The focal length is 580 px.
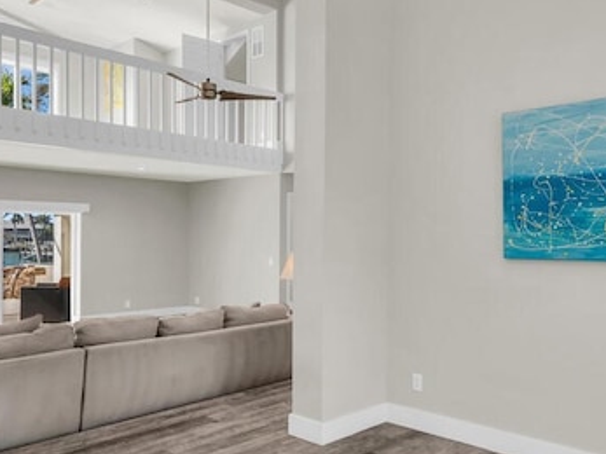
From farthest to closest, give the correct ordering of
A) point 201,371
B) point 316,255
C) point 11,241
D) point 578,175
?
point 11,241, point 201,371, point 316,255, point 578,175

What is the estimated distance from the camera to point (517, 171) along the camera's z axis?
3.47m

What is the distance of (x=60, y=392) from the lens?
3805mm

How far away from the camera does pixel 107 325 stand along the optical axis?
4215 mm

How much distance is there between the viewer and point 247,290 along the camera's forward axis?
31.9ft

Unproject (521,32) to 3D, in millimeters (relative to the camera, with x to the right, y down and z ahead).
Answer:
(1314, -1168, 3520)

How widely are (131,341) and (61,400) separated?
2.07 feet

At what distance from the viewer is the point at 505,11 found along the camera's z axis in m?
3.59

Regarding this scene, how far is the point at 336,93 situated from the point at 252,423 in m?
2.37

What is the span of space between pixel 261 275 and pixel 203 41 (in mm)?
4205

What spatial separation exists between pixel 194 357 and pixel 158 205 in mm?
6458

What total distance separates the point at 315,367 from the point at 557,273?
161 cm

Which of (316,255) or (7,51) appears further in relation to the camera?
(7,51)

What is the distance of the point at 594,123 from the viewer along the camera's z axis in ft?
10.4

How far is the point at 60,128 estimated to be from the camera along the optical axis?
6.32m

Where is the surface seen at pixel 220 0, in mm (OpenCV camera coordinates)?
(-1256, -3454, 9043)

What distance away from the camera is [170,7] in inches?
361

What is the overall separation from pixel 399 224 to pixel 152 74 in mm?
4940

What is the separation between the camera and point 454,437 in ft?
12.3

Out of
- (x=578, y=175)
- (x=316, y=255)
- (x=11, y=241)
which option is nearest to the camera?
(x=578, y=175)

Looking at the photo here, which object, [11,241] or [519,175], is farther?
[11,241]

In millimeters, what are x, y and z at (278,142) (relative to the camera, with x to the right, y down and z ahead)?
(-366, -1265, 8785)
